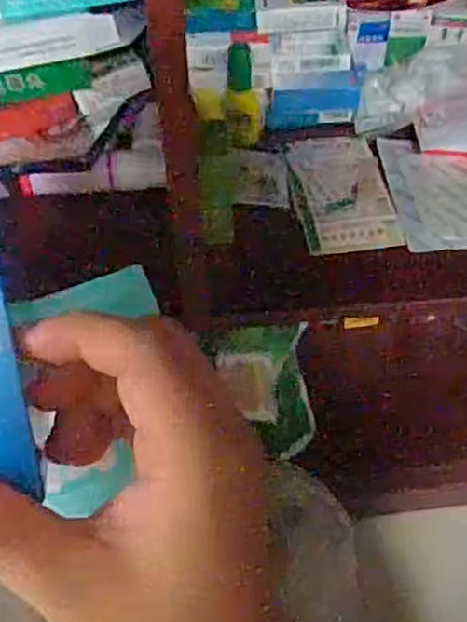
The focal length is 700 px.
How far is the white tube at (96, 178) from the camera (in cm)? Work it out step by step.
Endpoints: (19, 177), (165, 168)
True span ≈ 12.3 cm
Span in the image = √((165 - 19)² + (177 - 168)²) = 146 px
Depth = focal length × true span / span in the image = 700 × 12.3 / 146 = 59.0 cm
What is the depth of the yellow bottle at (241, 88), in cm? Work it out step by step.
Endpoints: (244, 42), (244, 146)
True span ≈ 9.2 cm
Span in the image = 146 - 42 = 104 px
Depth = focal length × true span / span in the image = 700 × 9.2 / 104 = 61.9 cm
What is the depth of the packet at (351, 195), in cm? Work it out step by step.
Endpoints: (330, 136), (351, 252)
True span ≈ 10.5 cm
Span in the image = √((351 - 330)² + (252 - 136)²) = 118 px
Depth = focal length × true span / span in the image = 700 × 10.5 / 118 = 62.3 cm
